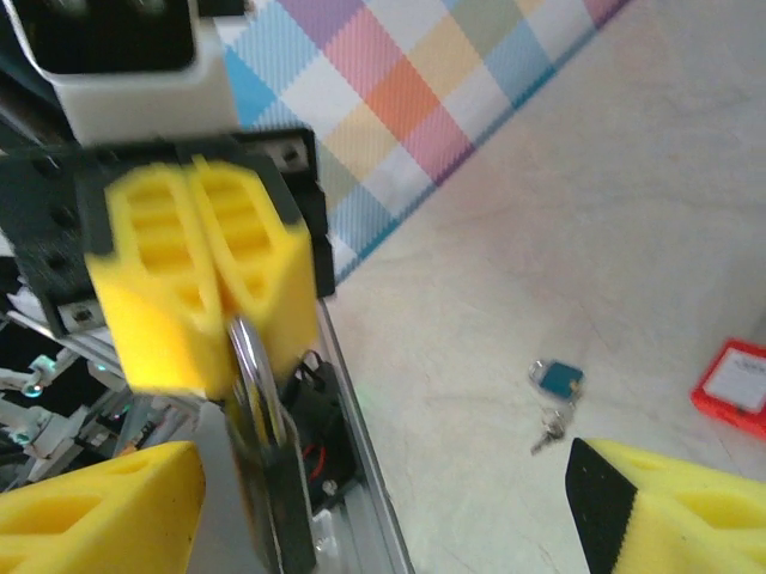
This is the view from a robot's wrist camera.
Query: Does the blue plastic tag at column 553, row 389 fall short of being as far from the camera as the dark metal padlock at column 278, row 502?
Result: No
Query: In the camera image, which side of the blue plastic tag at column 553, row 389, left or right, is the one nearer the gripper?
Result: Left
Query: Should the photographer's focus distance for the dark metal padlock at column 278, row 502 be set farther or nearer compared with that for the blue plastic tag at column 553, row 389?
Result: Nearer
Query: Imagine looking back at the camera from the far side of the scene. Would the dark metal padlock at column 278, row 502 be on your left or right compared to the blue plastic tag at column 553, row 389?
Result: Right
